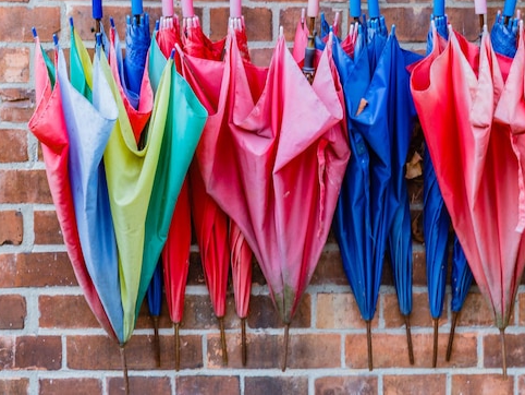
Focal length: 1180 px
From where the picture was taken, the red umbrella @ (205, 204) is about 1.9 meters away.
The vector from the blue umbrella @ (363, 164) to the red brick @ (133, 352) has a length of 0.5 meters.
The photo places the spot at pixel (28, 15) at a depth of 2.0 meters.
